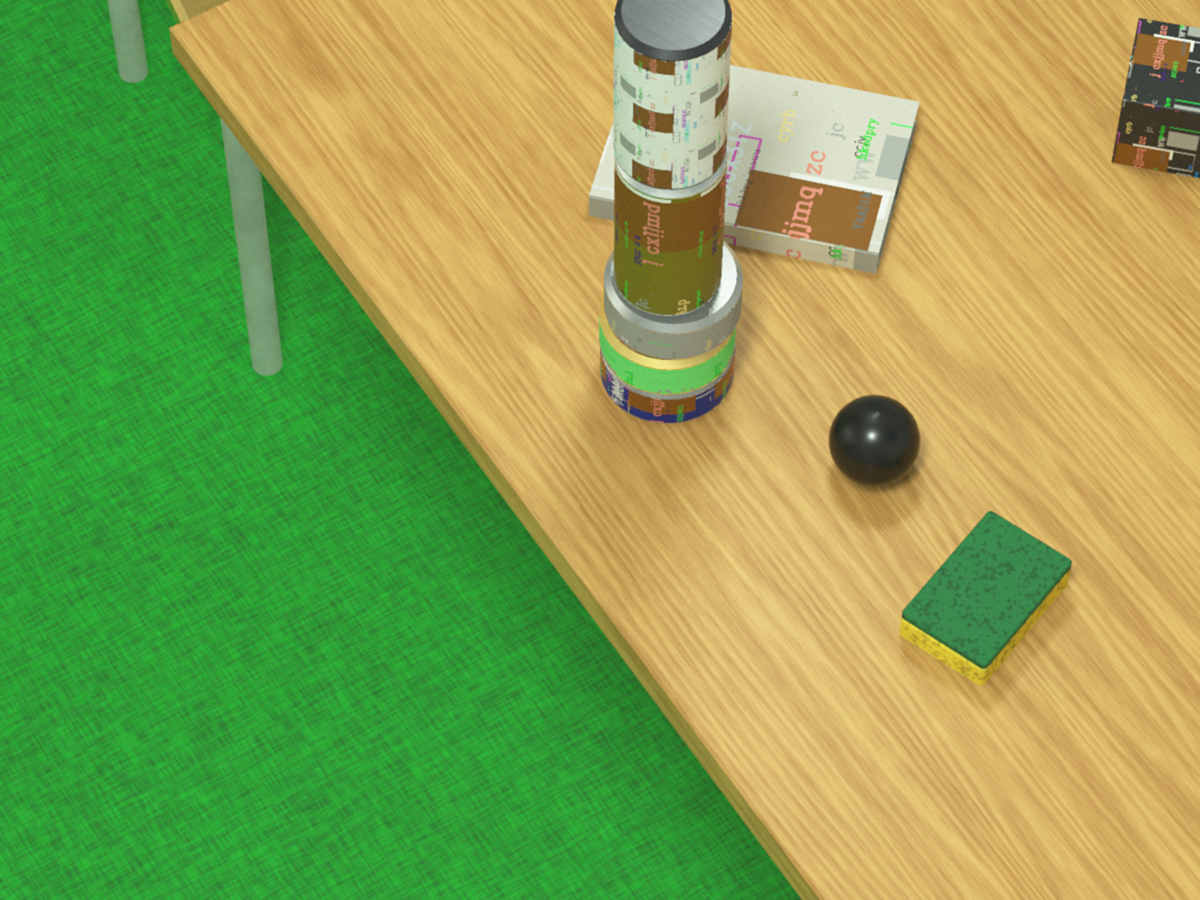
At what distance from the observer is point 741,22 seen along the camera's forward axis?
8.314ft

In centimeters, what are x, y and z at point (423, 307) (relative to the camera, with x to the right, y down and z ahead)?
(-11.3, -9.2, 239.6)

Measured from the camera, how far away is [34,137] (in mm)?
3575

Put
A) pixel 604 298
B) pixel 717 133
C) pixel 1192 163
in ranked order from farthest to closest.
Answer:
1. pixel 1192 163
2. pixel 604 298
3. pixel 717 133

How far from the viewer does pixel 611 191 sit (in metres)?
2.424

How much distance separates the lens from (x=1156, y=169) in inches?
96.80

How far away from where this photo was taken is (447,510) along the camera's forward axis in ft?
10.924

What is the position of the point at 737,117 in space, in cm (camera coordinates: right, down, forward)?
(9.1, -21.9, 246.0)

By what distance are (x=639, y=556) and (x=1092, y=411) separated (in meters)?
0.306

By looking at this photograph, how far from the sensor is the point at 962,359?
7.785 ft

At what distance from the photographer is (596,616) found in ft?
7.502

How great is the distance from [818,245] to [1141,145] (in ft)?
0.747

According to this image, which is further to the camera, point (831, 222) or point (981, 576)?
point (831, 222)

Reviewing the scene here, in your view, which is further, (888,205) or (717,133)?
(888,205)

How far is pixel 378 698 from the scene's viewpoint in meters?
3.218

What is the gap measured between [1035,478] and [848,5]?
40.3 centimetres

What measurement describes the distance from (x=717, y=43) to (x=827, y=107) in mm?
406
